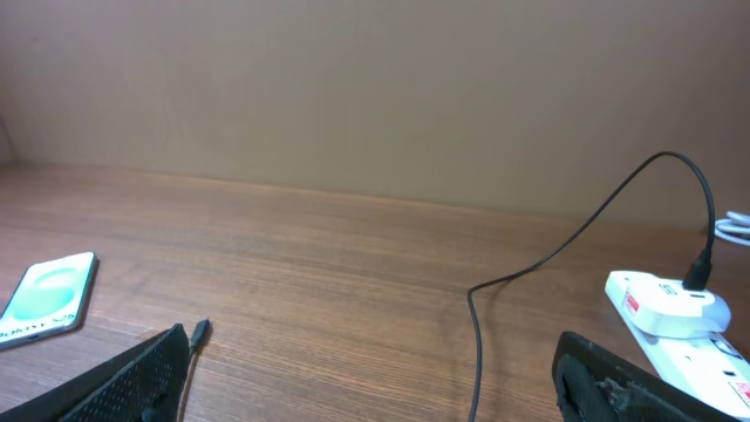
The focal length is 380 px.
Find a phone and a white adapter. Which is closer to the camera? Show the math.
Phone: pixel (45, 310), depth ≈ 37.8 cm
White adapter: pixel (675, 318), depth ≈ 30.5 cm
Depths: 30.5 < 37.8
Closer to the camera: white adapter
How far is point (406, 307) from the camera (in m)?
0.393
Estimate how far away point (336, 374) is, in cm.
31.4
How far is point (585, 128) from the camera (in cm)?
52.8
